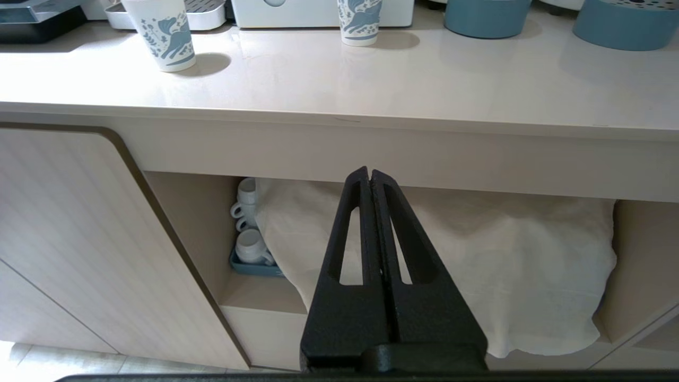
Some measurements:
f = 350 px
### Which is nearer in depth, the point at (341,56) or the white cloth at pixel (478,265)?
The point at (341,56)

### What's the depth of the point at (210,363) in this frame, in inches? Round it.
38 in

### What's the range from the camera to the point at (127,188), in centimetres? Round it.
48 cm

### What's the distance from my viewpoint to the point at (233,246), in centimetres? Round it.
79 cm

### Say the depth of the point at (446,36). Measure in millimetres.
517 mm

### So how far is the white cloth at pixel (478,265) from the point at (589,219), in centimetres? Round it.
22 cm

